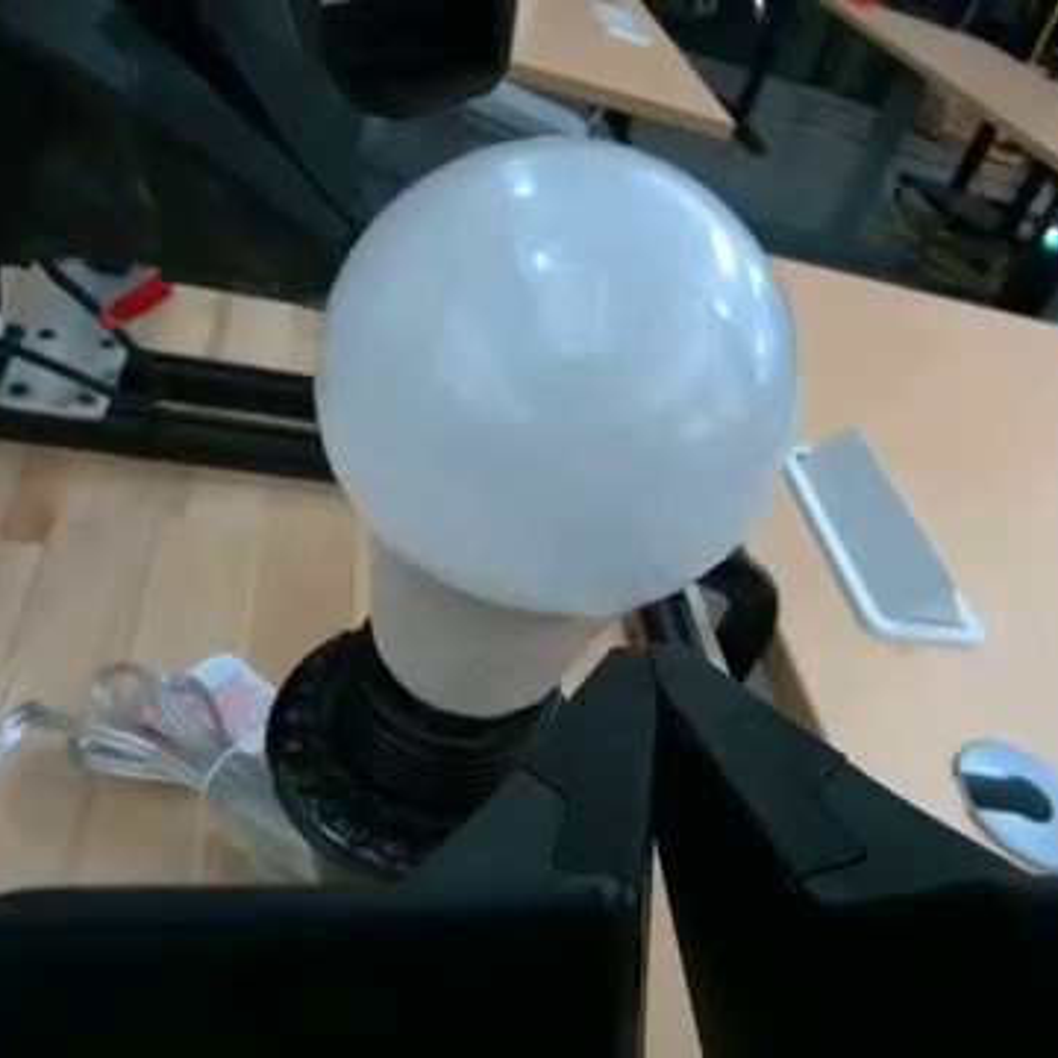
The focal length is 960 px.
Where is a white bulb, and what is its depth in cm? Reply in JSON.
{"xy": [556, 380], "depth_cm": 9.1}
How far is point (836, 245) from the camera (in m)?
3.436
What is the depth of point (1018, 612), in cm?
62.2
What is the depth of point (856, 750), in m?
0.478
